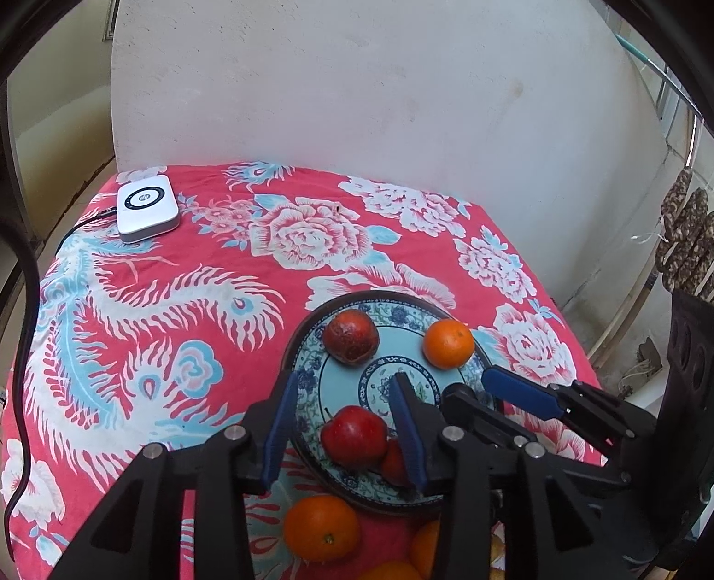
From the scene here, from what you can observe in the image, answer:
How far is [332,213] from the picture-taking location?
0.930 feet

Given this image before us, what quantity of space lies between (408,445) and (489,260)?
0.997 feet

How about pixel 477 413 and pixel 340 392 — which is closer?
pixel 477 413

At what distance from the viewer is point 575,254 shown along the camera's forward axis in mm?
658

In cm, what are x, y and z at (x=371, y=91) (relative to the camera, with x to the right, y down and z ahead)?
(2.1, -23.5, 27.4)

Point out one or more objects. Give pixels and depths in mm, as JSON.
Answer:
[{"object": "blue-patterned plate", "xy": [306, 360], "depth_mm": 157}, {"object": "dark red fruit", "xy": [350, 337], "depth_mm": 151}, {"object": "red apple", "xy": [353, 436], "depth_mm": 111}]

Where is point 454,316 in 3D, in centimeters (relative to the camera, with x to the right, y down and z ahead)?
(8.5, 2.2, 23.4)

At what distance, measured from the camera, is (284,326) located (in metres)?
0.177

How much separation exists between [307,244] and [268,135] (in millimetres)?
163

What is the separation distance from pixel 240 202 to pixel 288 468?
23.7 cm

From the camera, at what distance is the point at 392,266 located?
252 millimetres

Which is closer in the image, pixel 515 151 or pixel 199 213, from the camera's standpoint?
pixel 199 213

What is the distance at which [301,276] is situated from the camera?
21.3 centimetres

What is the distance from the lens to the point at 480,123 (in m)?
0.328

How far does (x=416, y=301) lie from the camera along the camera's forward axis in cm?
20.8

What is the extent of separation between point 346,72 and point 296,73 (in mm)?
55

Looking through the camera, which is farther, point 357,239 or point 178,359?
point 357,239

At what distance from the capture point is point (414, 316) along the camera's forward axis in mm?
205
